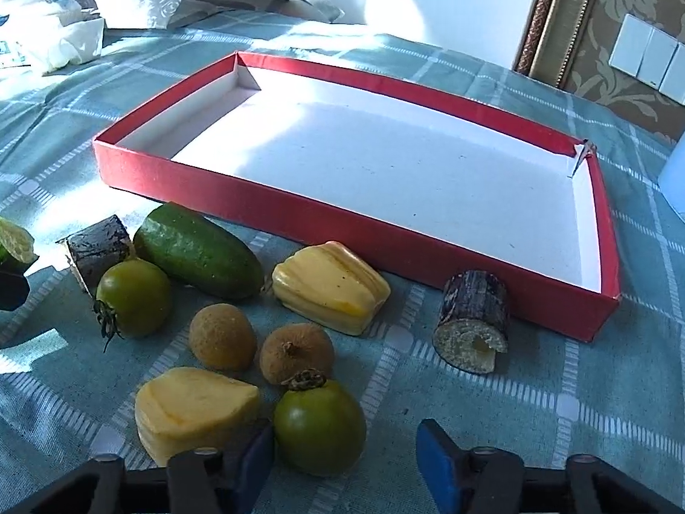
Suppose a straight sweep across the picture passes the whole cucumber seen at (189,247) and then the green tomato seen at (320,424). Does it end on the right or left side?
right
For someone standing in front of the camera and facing it, is the whole cucumber to their left or right?
right
